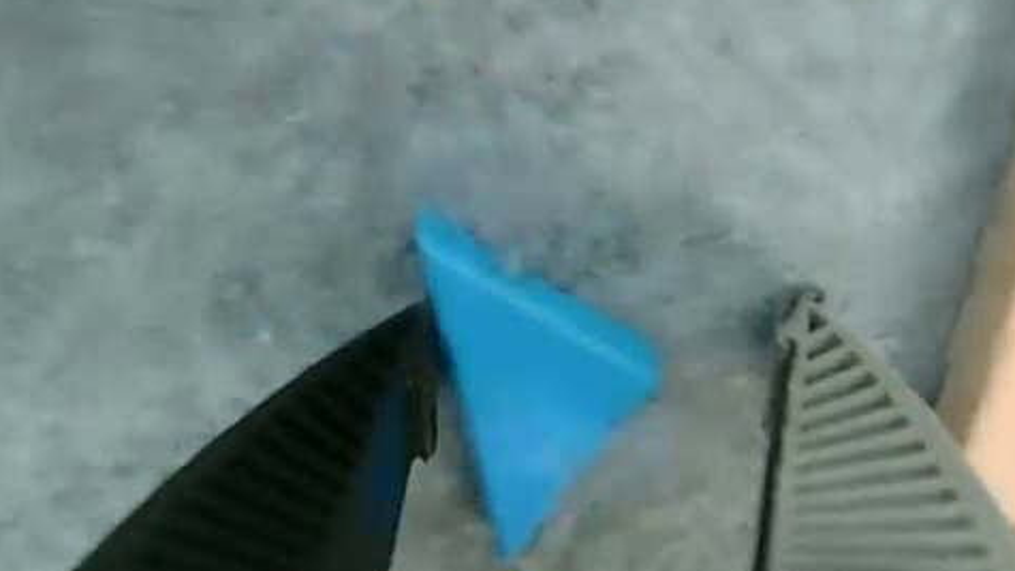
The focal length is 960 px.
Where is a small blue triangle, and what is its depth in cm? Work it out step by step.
Location: (552, 375)
Opposite edges: (458, 387), (642, 338)
Apparent span = sqrt((642 - 458)**2 + (387 - 338)**2) = 190 px
Physical span ~ 2.3 cm
Distance from the camera = focal length * physical span / apparent span = 960 * 2.3 / 190 = 11.6 cm
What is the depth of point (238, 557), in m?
0.086
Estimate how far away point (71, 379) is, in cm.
12.5
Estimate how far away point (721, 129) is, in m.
0.109
